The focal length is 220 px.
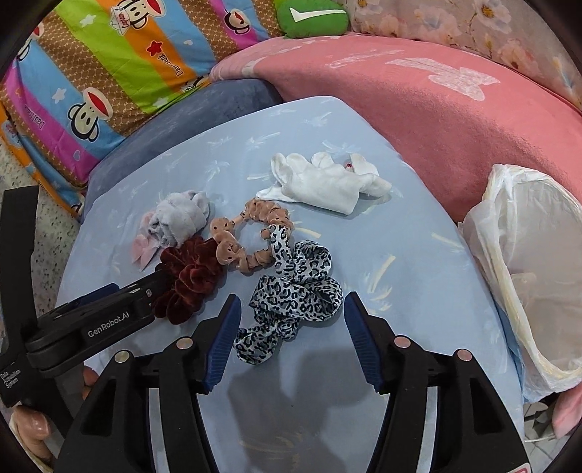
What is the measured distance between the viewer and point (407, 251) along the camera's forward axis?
15.9 centimetres

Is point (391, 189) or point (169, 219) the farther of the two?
point (391, 189)

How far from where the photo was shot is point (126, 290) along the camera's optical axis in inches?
3.94

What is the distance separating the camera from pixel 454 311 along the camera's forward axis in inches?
4.86

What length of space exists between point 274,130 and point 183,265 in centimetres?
23.7

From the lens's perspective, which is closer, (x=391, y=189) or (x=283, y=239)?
(x=283, y=239)

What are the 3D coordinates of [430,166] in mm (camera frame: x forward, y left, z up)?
(318, -237, 134)

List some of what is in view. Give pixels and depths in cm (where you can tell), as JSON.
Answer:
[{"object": "leopard-print scrunchie", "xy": [294, 295], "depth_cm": 14.1}, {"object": "pink blanket", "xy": [436, 108], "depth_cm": 24.3}, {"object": "green plush cushion", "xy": [311, 18]}, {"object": "bright striped quilt", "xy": [108, 73]}, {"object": "white plastic liner", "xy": [527, 262]}]

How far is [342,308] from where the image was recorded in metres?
0.15

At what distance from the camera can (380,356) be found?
0.07 m

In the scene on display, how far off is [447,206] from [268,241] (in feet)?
1.10

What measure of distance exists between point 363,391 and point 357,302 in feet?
0.22

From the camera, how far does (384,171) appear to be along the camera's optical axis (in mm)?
211

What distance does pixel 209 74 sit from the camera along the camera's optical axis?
29.48 inches

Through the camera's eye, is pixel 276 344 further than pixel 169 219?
No

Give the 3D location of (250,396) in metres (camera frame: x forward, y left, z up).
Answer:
(0.129, 0.029, -0.105)

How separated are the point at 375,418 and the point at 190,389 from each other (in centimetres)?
11.5

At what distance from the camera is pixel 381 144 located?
0.780ft
